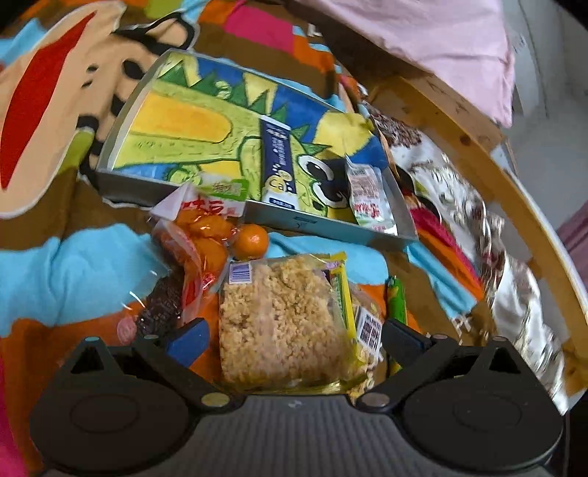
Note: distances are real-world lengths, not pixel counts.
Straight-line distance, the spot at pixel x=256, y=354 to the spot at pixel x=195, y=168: 18 centimeters.
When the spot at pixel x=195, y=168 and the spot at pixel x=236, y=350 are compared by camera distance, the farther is the spot at pixel x=195, y=168.
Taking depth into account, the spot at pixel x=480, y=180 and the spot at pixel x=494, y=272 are 24 centimeters apart.
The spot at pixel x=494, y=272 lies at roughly 32 centimeters from the camera.
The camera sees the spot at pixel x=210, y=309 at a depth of 17 centimeters.
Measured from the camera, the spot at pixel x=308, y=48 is 42 centimeters away.
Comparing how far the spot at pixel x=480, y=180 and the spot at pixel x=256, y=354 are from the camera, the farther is the spot at pixel x=480, y=180.
